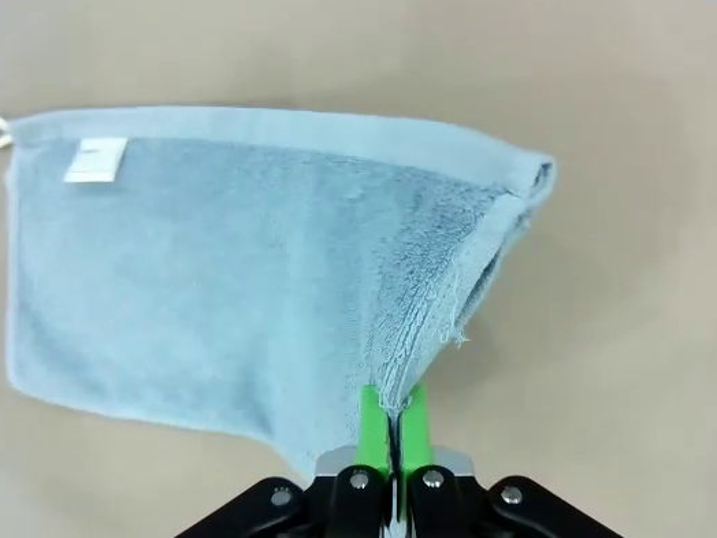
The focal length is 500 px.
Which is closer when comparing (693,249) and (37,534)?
(693,249)

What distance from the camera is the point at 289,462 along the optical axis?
0.960 ft

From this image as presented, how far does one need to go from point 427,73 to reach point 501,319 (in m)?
0.147

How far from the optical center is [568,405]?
0.292 metres

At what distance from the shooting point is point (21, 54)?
255 mm

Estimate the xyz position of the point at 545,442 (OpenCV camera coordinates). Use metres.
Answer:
(0.122, 0.114, 0.297)

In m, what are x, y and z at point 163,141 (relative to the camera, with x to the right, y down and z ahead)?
(-0.111, -0.073, 0.262)

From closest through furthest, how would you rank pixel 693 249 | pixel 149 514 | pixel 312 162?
pixel 312 162, pixel 693 249, pixel 149 514

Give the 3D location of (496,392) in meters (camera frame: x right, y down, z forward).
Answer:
(0.084, 0.075, 0.290)

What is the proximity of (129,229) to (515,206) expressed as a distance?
21.1cm

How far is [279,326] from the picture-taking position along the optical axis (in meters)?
0.271

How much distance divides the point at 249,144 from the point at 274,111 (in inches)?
0.87

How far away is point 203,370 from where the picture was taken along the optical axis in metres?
0.281

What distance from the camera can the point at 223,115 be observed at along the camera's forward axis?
0.851 ft

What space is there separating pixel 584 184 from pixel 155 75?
259 millimetres

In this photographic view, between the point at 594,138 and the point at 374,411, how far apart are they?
22.1cm

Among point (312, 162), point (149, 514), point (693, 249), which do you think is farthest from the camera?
point (149, 514)

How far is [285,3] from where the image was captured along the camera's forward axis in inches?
9.93

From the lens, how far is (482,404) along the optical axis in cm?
29.1

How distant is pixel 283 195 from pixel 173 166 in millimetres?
68

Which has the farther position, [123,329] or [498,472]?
[498,472]

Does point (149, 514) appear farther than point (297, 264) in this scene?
Yes

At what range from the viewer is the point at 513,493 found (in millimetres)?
94
